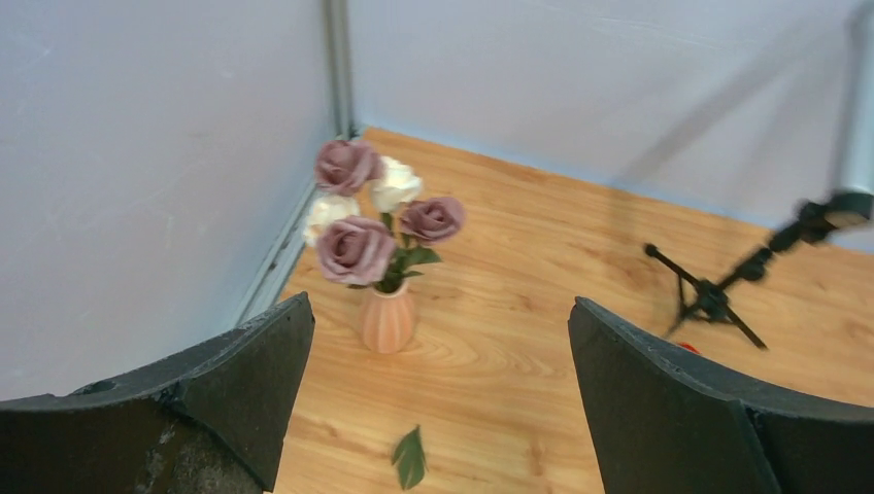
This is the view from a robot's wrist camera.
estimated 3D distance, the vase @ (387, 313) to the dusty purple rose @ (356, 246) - 4.8 inches.
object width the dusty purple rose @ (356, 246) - 2.1 inches.
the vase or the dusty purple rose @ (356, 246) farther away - The vase.
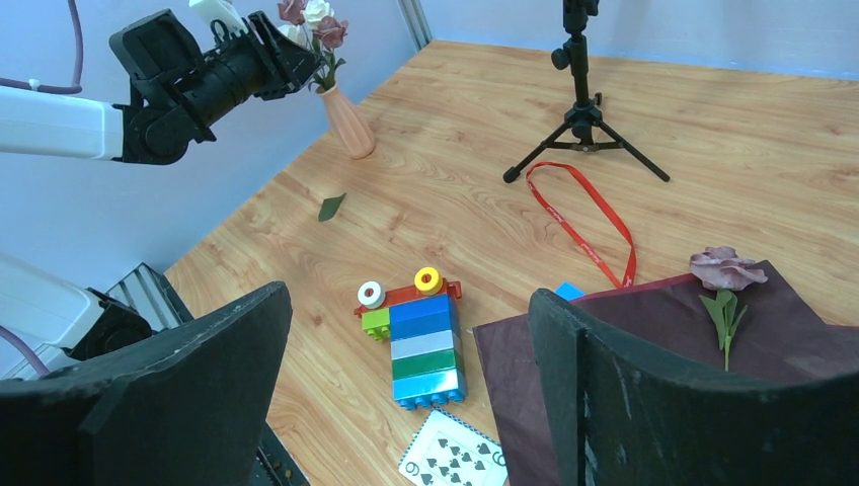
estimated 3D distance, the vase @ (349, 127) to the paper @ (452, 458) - 19.8 inches.
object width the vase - 2.0 inches.
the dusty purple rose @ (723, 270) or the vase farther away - The vase.
